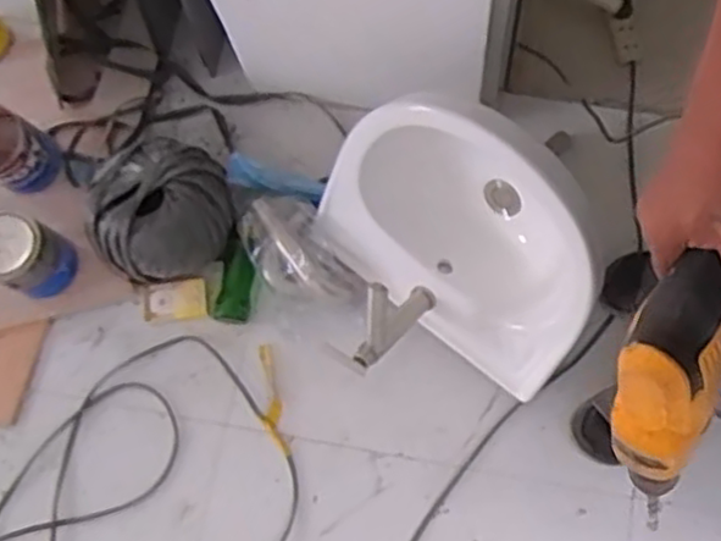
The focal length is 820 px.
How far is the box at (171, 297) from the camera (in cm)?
123.9
